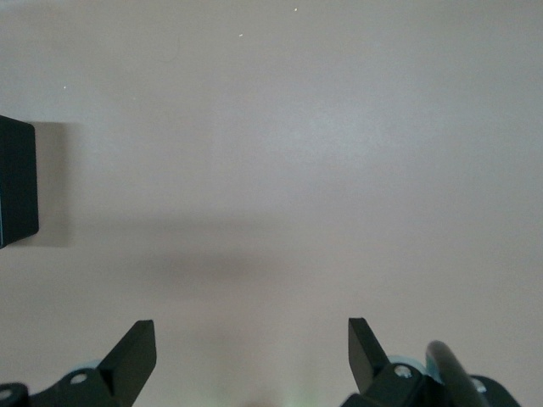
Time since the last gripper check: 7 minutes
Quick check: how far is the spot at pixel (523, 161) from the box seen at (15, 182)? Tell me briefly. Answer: Somewhere around 970 mm.
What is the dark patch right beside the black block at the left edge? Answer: Shadow
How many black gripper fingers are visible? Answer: Two
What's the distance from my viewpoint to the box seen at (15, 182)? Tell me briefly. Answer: The depth is 594 mm.
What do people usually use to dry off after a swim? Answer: A towel
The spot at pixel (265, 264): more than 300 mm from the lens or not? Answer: yes
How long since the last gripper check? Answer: 7 minutes
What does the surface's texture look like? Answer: It looks smooth and plain, with a soft sheen and a few tiny pale specks.
